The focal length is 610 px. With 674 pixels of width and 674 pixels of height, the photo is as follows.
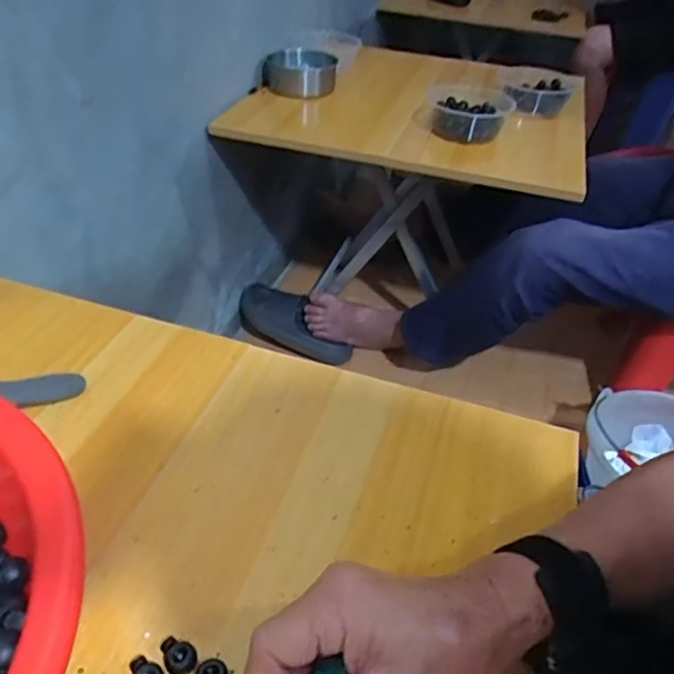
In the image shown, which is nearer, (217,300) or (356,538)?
(356,538)

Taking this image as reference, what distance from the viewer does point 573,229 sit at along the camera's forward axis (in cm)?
97.3

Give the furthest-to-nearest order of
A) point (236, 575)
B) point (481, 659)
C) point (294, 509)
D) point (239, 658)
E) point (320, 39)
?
point (320, 39), point (294, 509), point (236, 575), point (239, 658), point (481, 659)

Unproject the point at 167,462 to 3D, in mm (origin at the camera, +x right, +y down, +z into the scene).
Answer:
(-128, 95, 459)

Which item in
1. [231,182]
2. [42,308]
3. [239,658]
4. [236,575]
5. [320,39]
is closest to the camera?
[239,658]

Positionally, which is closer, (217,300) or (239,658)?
(239,658)

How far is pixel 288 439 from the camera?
488 millimetres

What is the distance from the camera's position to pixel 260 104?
113.2 centimetres

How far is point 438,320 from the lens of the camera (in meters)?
1.127

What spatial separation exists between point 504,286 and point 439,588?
0.762m

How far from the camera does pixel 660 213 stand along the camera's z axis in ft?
3.453

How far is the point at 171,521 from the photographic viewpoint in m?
0.418

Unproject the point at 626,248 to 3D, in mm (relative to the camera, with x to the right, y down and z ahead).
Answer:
(451, -138, 946)

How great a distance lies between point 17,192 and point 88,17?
23.3 centimetres

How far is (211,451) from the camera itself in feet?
1.547

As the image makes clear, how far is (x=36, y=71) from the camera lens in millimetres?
628

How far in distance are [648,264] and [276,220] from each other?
3.265ft

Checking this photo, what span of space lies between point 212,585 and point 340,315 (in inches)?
37.73

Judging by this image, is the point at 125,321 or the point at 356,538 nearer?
the point at 356,538

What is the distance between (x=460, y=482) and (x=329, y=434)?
110mm

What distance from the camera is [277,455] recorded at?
1.548 ft

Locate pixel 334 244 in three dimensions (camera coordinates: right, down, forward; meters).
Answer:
(-0.007, -0.261, 1.702)

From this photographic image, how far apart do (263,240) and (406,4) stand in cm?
100.3
